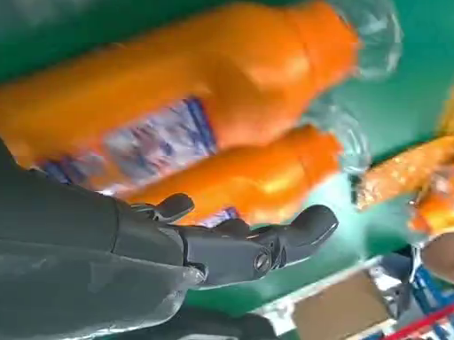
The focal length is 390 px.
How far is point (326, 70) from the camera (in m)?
0.207
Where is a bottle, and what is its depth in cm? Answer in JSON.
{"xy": [189, 92], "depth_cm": 19.0}
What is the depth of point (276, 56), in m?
0.187
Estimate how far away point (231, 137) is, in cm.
21.0
